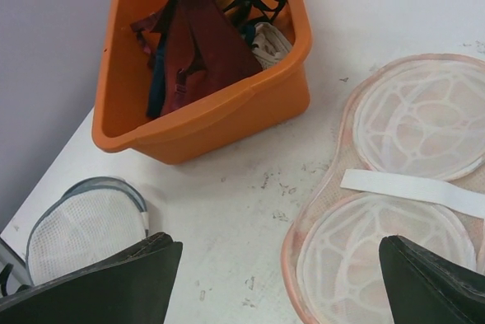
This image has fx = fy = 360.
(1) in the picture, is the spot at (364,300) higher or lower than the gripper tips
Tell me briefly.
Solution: In the picture, the spot at (364,300) appears lower than the gripper tips.
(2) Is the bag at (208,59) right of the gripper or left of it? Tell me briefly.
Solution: The bag at (208,59) is positioned to the gripper's left.
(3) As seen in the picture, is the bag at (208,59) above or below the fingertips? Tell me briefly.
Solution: The bag at (208,59) appears above the fingertips in the picture.
